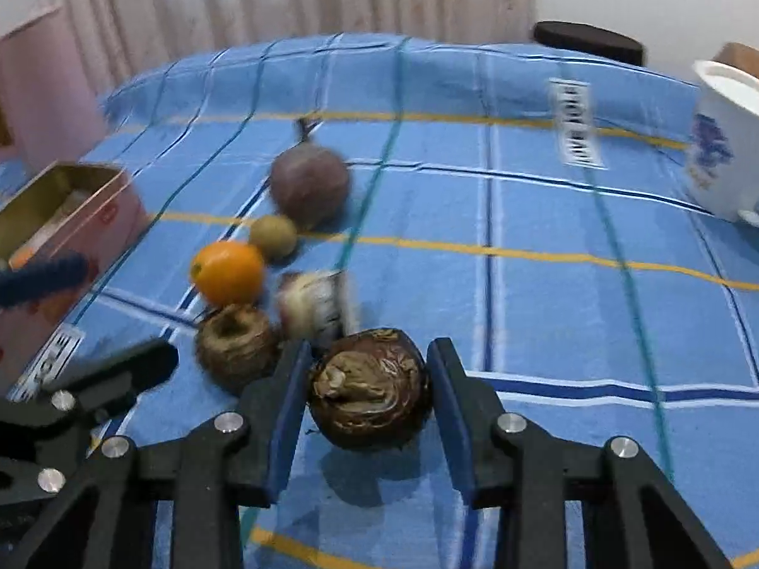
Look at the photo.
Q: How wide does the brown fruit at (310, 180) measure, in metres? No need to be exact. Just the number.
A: 0.04
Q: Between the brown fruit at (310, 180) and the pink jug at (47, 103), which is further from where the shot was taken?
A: pink jug
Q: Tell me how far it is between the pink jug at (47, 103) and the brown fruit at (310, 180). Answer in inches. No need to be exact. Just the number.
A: 16
